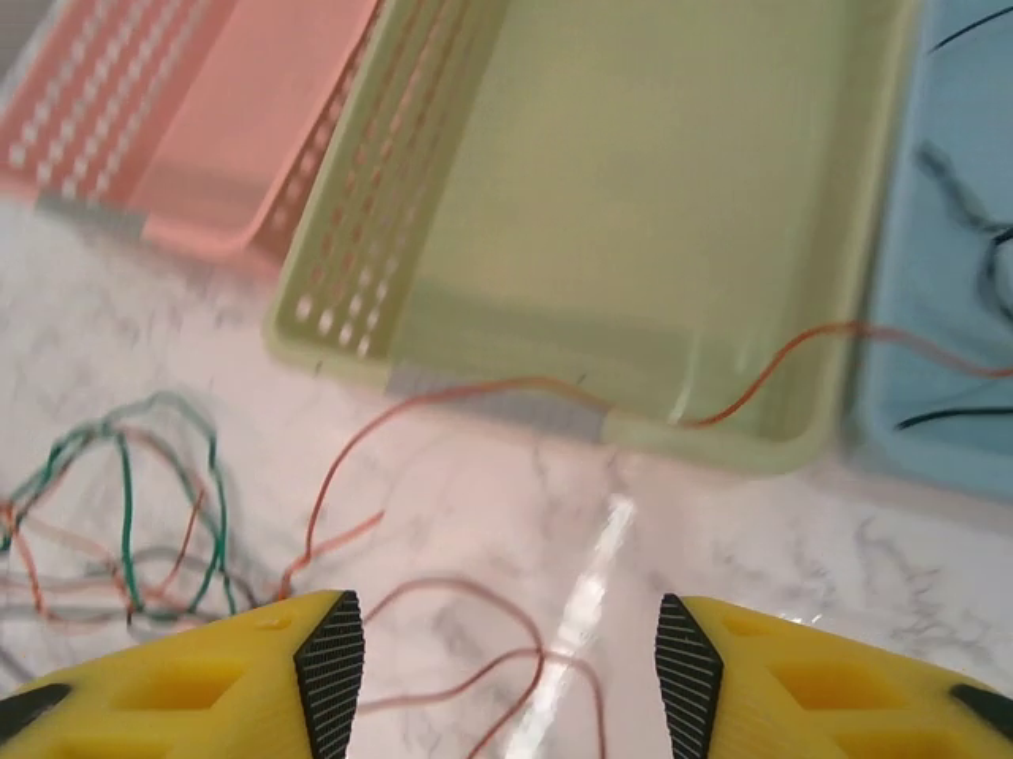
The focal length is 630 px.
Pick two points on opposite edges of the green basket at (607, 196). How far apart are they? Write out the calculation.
True size ≈ 21.2 cm
Edges: (338, 129), (869, 244)
Apparent size = √((869 − 338)² + (244 − 129)²) = 543 px
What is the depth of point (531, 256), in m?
0.316
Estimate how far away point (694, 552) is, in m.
0.257
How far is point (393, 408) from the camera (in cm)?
31.8
